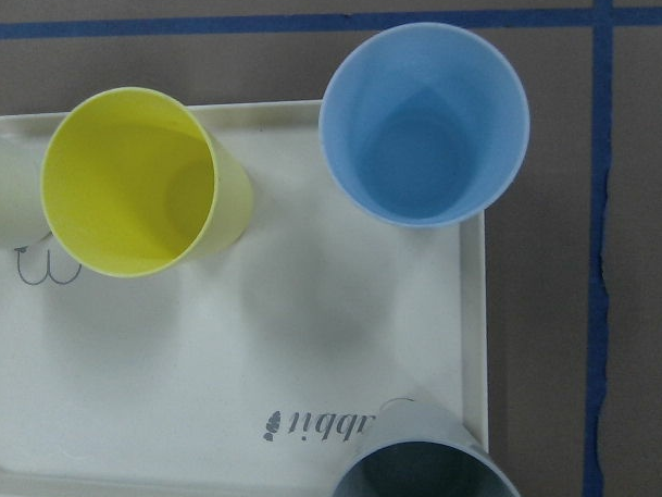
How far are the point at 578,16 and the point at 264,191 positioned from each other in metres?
0.181

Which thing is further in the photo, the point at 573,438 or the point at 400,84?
the point at 573,438

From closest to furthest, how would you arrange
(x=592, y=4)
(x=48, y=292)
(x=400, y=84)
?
(x=400, y=84) → (x=592, y=4) → (x=48, y=292)

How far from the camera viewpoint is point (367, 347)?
262 mm

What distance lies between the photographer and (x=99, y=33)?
0.289 metres

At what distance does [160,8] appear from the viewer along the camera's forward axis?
283 mm

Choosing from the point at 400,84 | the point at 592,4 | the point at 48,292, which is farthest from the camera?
the point at 48,292

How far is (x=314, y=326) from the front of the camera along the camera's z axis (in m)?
0.266

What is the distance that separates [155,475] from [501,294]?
21.1 cm

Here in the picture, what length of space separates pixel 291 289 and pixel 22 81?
0.204 m

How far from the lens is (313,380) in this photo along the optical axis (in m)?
0.266

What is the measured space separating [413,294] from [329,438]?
3.46 inches

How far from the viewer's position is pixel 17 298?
0.959 feet

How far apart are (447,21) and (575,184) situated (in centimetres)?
10.5

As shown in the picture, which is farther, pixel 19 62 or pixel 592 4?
pixel 19 62

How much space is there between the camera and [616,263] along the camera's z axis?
0.814 ft

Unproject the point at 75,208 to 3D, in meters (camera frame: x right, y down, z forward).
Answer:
(-0.107, -0.017, 0.211)

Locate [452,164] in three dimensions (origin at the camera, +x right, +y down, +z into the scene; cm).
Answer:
(6.1, -4.2, 25.4)

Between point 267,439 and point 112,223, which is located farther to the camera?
point 267,439

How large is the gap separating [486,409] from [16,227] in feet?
0.839

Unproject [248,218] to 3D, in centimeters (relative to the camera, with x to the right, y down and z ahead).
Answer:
(-4.3, -1.6, 26.4)

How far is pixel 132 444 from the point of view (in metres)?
0.281

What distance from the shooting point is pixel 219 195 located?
0.192 metres
